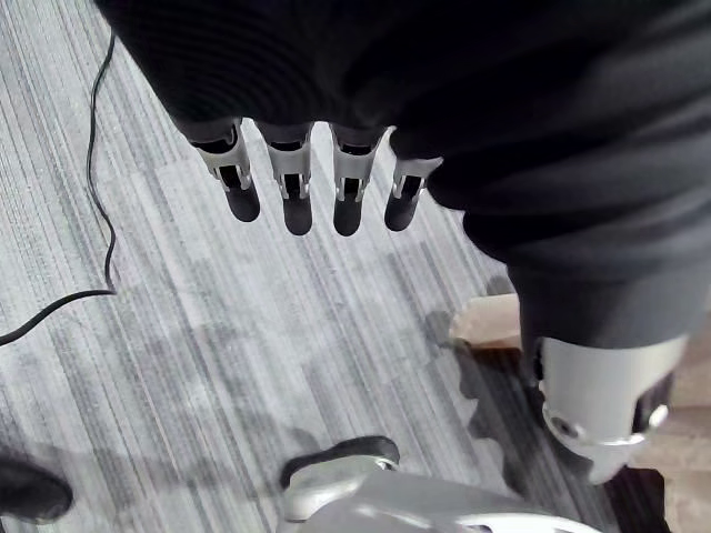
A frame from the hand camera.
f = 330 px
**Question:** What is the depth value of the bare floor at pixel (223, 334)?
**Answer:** 53.5cm

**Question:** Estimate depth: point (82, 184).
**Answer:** 53.1cm

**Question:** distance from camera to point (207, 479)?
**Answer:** 50.3cm

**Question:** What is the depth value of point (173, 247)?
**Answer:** 53.4cm

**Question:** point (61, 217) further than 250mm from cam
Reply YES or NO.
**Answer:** YES

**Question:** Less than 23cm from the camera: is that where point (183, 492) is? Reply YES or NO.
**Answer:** NO

